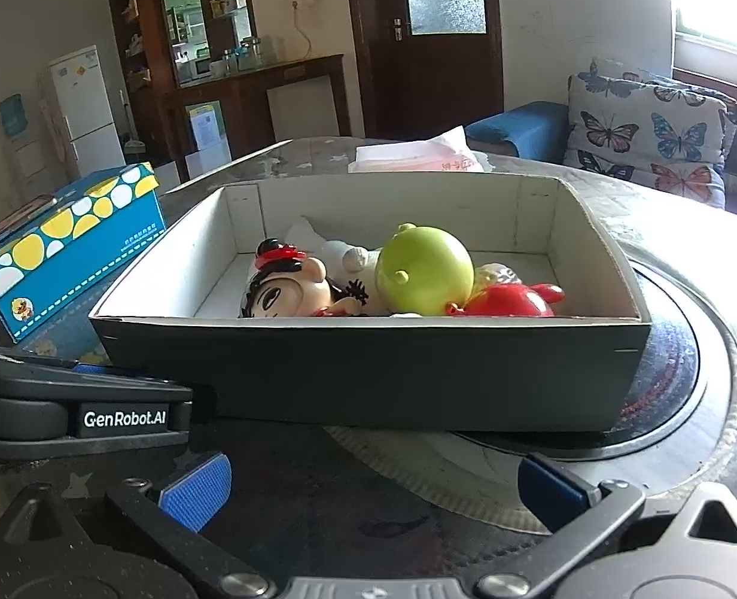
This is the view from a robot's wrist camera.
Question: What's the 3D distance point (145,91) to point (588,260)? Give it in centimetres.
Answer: Estimated: 456.5 centimetres.

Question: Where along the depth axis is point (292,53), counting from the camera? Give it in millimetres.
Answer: Close to 2476 millimetres.

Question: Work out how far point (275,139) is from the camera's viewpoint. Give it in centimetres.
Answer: Roughly 295.7 centimetres from the viewpoint.

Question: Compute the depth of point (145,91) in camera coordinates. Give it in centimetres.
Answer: Roughly 362.4 centimetres.

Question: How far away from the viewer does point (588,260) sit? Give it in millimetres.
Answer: Roughly 247 millimetres from the viewpoint.

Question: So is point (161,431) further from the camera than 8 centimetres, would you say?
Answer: Yes

